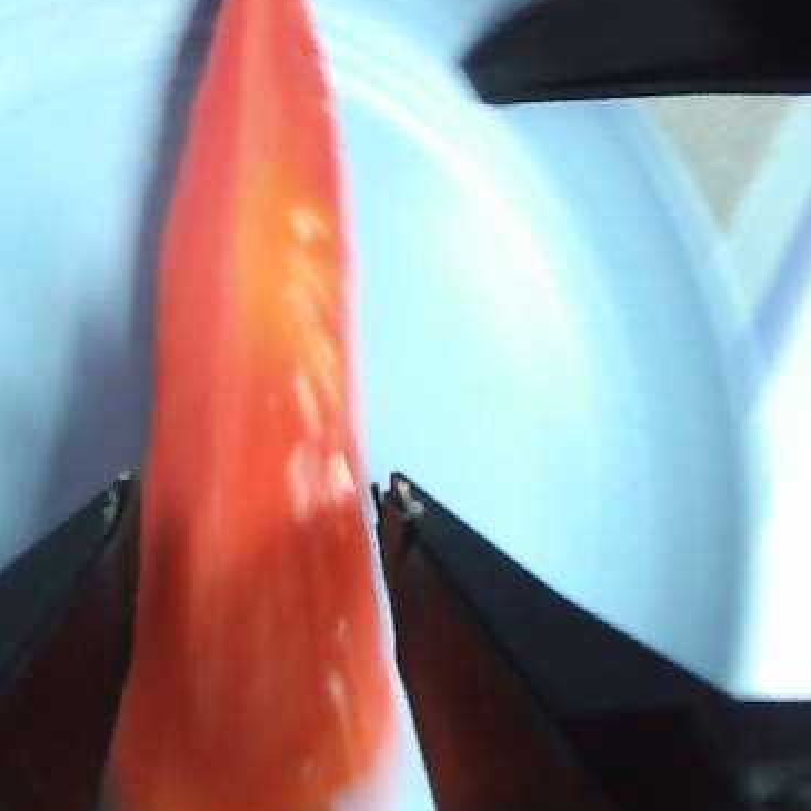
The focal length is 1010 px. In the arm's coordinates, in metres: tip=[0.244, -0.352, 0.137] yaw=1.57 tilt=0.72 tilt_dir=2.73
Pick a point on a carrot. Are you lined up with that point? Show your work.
Carrot: at (249, 505)
Where the gripper would land if lowered straight down: (218, 558)
Error right in the picture ~ 0.005 m
Error up in the picture ~ 0.007 m
Picture right, in the arm's axes = (cos(yaw), sin(yaw)) = (cos(1.57), sin(1.57)) = (0.001, 1.000)
Picture up, in the arm's axes = (-sin(yaw), cos(yaw)) = (-1.000, 0.001)
Move = error right * picture right + error up * picture up = 0.005 * (0.001, 1.000) + 0.007 * (-1.000, 0.001) = (-0.007, 0.005) m
New position = tip + move = (0.244, -0.352) + (-0.007, 0.005) = (0.237, -0.347) m
Distance to move = sqrt((-0.007)**2 + 0.005**2) = 0.009 m
Lined up (within 0.02 m)? 0.009 < 0.02, so yes
